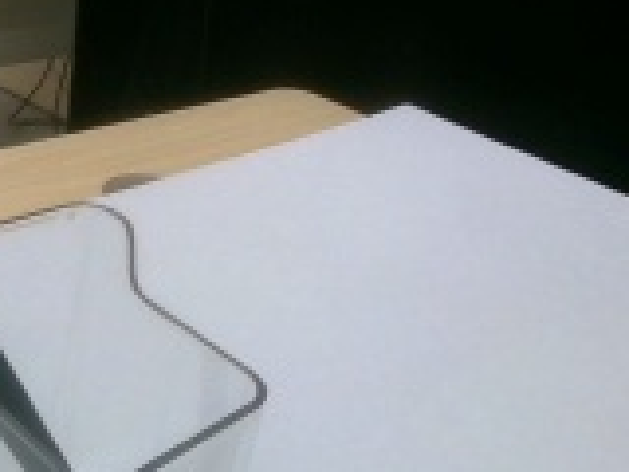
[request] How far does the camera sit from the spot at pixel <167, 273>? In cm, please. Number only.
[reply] 36.2
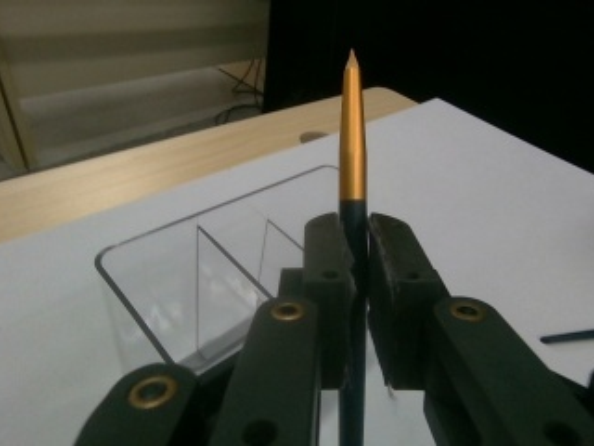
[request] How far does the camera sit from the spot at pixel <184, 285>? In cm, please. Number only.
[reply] 18.7
